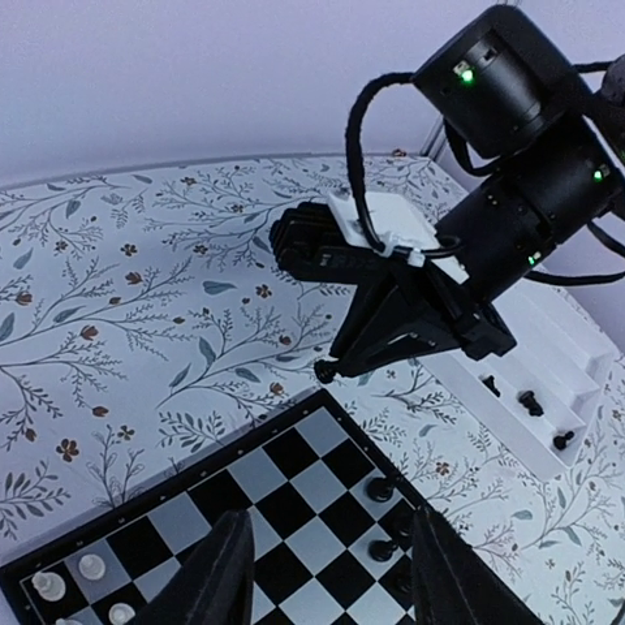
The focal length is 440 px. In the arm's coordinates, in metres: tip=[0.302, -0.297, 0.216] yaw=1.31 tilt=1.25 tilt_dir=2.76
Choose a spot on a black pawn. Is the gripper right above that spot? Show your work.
Black pawn: at (380, 488)
Spot straight below the gripper: (219, 606)
Offset right in the picture ≈ 0.106 m
Offset up in the picture ≈ 0.094 m
Picture right, in the arm's axes = (cos(yaw), sin(yaw)) = (cos(1.31), sin(1.31)) = (0.258, 0.966)
Picture up, in the arm's axes = (-sin(yaw), cos(yaw)) = (-0.966, 0.258)
Move = offset right × picture right + offset up × picture up = 0.106 × (0.258, 0.966) + 0.094 × (-0.966, 0.258) = (-0.063, 0.127) m
Goal = tip + move = (0.302, -0.297) + (-0.063, 0.127) = (0.239, -0.170) m
Length of the move = √((-0.063)² + 0.127²) = 0.142 m
Lined up (within 0.02 m)? 0.142 ≥ 0.02, so no
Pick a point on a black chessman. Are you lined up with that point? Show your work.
Black chessman: at (527, 400)
Spot straight below the gripper: (219, 606)
Offset right in the picture ≈ 0.295 m
Offset up in the picture ≈ 0.210 m
Picture right, in the arm's axes = (cos(yaw), sin(yaw)) = (cos(1.31), sin(1.31)) = (0.258, 0.966)
Picture up, in the arm's axes = (-sin(yaw), cos(yaw)) = (-0.966, 0.258)
Move = offset right × picture right + offset up × picture up = 0.295 × (0.258, 0.966) + 0.210 × (-0.966, 0.258) = (-0.127, 0.339) m
Goal = tip + move = (0.302, -0.297) + (-0.127, 0.339) = (0.175, 0.042) m
Length of the move = √((-0.127)² + 0.339²) = 0.362 m
Lined up (within 0.02 m)? 0.362 ≥ 0.02, so no
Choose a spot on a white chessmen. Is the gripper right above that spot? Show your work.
White chessmen: at (51, 586)
Spot straight below the gripper: (219, 606)
Offset right in the picture ≈ -0.103 m
Offset up in the picture ≈ -0.013 m (as if seen from straight overhead; perspective puts the point's pixel above the landing spot)
Picture right, in the arm's axes = (cos(yaw), sin(yaw)) = (cos(1.31), sin(1.31)) = (0.258, 0.966)
Picture up, in the arm's axes = (-sin(yaw), cos(yaw)) = (-0.966, 0.258)
Move = offset right × picture right + offset up × picture up = -0.103 × (0.258, 0.966) + (-0.013) × (-0.966, 0.258) = (-0.014, -0.103) m
Goal = tip + move = (0.302, -0.297) + (-0.014, -0.103) = (0.288, -0.400) m
Length of the move = √((-0.014)² + (-0.103)²) = 0.104 m
Lined up (within 0.02 m)? 0.104 ≥ 0.02, so no
